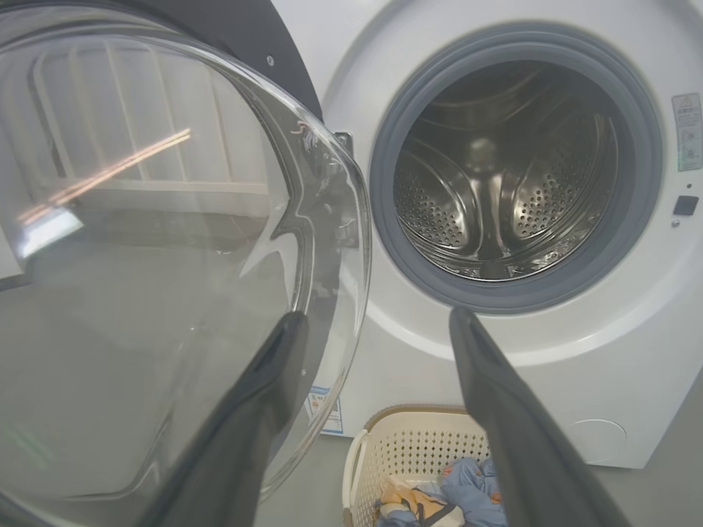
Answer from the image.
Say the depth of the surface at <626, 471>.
55.1 centimetres.
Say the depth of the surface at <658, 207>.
36.7 centimetres.
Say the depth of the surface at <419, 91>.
36.1 centimetres.
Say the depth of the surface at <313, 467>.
61.2 centimetres.
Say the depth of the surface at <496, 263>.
47.4 centimetres.
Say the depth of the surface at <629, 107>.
32.7 centimetres.
